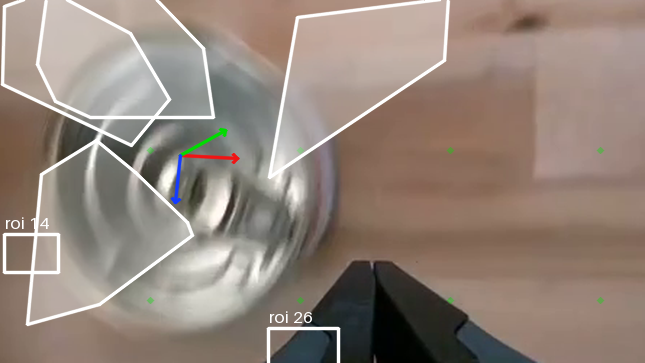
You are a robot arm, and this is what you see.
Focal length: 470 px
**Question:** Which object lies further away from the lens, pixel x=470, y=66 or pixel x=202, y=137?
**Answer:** Pixel x=470, y=66.

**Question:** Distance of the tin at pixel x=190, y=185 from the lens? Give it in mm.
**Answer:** 134 millimetres.

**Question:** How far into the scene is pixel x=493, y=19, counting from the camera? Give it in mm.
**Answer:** 152 millimetres.

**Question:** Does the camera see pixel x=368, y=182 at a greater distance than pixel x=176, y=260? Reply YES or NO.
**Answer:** YES.

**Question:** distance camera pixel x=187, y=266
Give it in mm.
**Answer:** 135 millimetres.

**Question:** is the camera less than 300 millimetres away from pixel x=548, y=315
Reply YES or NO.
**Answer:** YES.

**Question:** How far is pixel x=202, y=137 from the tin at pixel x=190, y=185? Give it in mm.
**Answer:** 14 millimetres.

